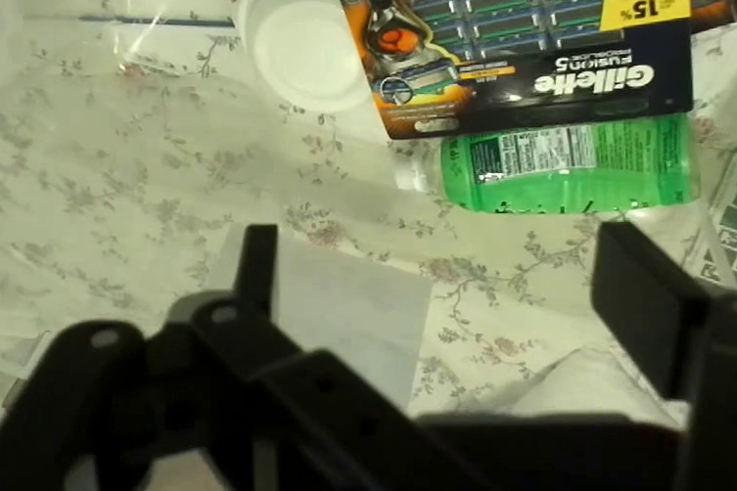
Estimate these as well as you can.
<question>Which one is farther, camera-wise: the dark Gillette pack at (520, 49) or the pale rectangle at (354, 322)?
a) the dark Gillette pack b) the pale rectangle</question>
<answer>b</answer>
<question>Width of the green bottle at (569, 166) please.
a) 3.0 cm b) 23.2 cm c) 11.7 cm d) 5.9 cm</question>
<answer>d</answer>
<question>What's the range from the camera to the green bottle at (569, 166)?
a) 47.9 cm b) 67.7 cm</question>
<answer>a</answer>
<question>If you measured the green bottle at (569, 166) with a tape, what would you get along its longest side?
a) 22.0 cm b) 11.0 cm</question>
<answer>a</answer>
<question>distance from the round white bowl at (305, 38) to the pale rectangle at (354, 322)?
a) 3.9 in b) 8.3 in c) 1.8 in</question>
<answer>b</answer>
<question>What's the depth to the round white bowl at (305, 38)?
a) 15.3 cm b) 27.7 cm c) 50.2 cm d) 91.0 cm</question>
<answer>c</answer>
